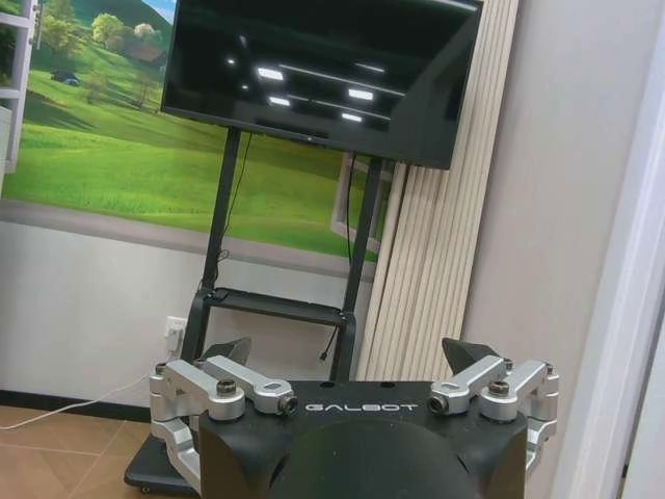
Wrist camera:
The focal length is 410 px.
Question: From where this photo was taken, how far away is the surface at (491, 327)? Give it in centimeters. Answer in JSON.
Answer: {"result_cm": 140.9}

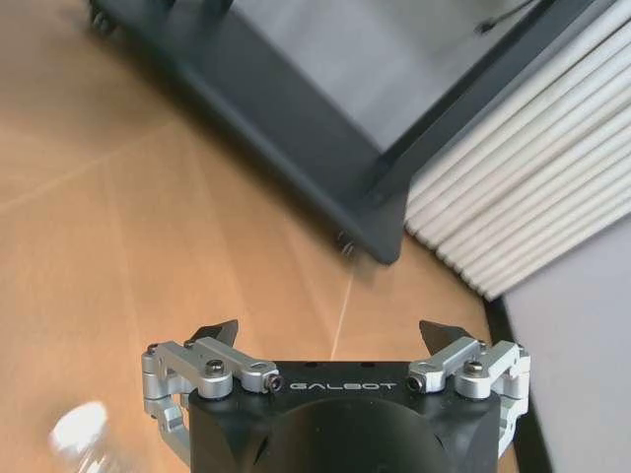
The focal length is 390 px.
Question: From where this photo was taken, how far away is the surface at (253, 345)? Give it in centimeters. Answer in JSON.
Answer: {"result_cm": 47.5}

